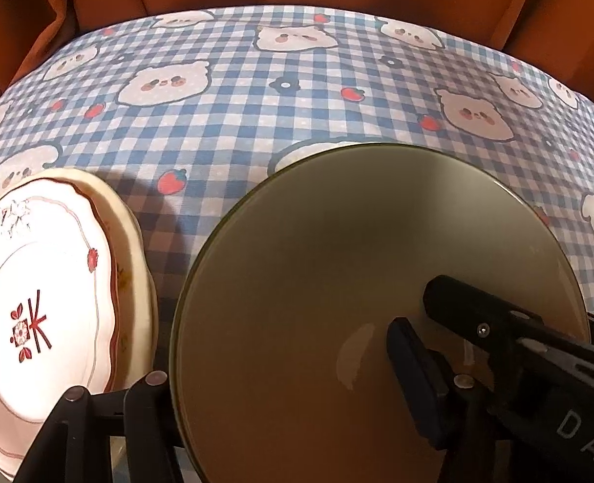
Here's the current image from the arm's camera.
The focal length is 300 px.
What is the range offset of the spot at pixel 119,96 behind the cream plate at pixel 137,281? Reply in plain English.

It's 0.121 m farther away.

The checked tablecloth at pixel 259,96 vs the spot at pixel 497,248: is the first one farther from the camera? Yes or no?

Yes

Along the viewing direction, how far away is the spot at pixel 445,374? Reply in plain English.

Maybe 0.076 m.

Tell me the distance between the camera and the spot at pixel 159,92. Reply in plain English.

Roughly 0.249 m from the viewpoint.

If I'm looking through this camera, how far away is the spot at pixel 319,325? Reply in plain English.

That's 0.107 m.

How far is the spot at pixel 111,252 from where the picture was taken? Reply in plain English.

0.119 m or so.

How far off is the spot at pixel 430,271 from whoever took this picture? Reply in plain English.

Depth: 0.115 m.

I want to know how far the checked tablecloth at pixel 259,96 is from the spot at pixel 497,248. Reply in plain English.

My estimate is 0.232 m.

